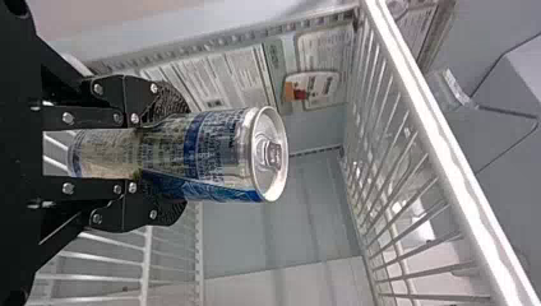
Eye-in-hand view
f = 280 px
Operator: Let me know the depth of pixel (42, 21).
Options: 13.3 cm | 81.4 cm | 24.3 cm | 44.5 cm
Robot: 24.3 cm
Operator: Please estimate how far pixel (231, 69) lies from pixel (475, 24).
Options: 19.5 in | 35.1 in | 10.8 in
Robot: 10.8 in
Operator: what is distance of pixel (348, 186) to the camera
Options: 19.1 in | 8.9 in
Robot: 19.1 in
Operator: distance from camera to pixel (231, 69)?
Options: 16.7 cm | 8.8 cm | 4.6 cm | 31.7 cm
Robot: 31.7 cm
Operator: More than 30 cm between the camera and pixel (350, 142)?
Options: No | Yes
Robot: Yes
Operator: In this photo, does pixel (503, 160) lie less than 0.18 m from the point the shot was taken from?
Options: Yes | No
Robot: No
